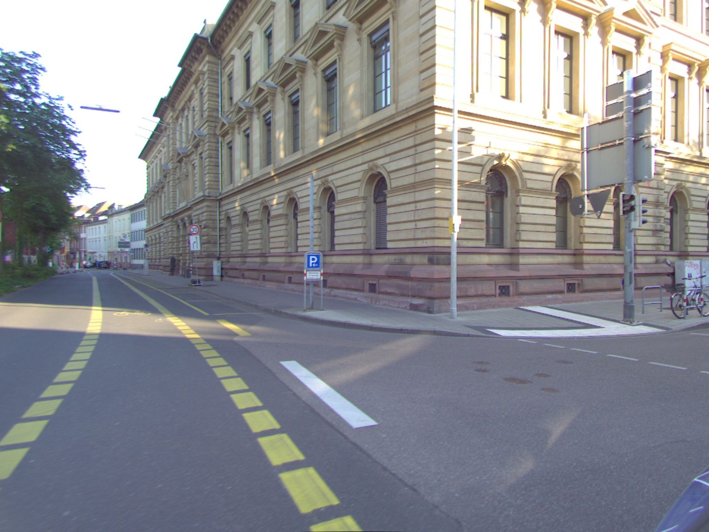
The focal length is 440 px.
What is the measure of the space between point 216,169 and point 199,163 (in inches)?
111

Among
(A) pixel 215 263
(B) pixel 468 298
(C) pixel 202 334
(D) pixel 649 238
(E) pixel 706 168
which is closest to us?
(C) pixel 202 334

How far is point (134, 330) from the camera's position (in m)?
9.66

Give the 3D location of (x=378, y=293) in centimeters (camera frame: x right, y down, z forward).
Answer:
(79, 87, 1463)

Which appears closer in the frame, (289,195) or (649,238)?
(649,238)

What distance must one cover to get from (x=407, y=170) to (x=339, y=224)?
4296 millimetres

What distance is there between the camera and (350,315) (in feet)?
38.7

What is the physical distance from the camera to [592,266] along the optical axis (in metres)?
15.1

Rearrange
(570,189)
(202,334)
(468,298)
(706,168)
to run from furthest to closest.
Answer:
1. (706,168)
2. (570,189)
3. (468,298)
4. (202,334)

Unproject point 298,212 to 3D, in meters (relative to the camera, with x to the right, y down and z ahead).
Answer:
(-2.56, -2.36, 20.06)

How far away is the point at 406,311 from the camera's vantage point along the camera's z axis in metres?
12.3

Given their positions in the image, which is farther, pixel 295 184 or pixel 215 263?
pixel 215 263

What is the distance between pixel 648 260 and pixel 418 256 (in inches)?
402

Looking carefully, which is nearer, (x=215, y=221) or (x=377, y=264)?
(x=377, y=264)

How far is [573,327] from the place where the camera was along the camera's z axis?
10340 mm

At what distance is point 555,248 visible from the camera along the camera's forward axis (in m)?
14.3

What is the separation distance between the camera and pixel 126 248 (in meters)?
75.1

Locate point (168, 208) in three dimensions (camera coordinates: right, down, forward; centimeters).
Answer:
(-1898, -562, 4474)

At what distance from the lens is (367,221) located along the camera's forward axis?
1561cm

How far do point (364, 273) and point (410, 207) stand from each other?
3010 mm

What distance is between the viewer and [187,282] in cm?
2969

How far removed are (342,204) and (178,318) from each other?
738cm

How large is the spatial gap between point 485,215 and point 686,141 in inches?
484
